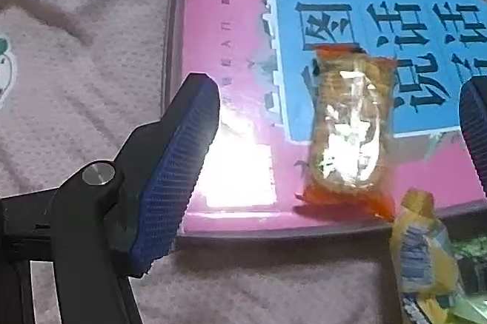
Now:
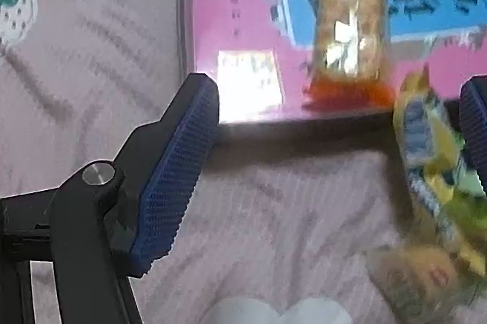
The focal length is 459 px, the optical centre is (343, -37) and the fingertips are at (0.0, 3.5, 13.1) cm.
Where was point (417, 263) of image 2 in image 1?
out of view
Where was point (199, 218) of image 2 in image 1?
[179, 319]
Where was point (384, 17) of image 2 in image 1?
[388, 114]
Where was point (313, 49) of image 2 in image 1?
[309, 147]
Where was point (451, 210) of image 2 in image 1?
out of view
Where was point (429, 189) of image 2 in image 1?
[422, 312]
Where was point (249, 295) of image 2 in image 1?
out of view
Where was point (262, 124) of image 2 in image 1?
[249, 227]
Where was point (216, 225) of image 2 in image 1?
out of view
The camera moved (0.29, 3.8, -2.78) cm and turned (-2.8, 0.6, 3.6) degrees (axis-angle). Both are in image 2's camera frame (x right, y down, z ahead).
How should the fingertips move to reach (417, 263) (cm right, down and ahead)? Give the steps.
Same point in image 1: out of view, so can't triangulate
Depth ≈ 16.5 cm
Right of the camera ≈ 3.2 cm
Down from the camera ≈ 12.9 cm
Offset = (right, down, depth) - fingertips = (3.2, 12.9, 16.5) - (0.0, 3.5, 13.1) = (3.2, 9.4, 3.4) cm
Between the fingers? no
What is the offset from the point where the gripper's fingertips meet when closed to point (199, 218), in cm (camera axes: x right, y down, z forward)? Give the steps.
Same point in image 1: (179, 319)
Lens distortion: too large to triangulate
Depth ≈ 18.8 cm
Right of the camera ≈ -6.9 cm
Down from the camera ≈ 12.3 cm
Offset = (right, down, depth) - fingertips = (-6.9, 12.3, 18.8) - (0.0, 3.5, 13.1) = (-6.9, 8.8, 5.7) cm
Between the fingers? no
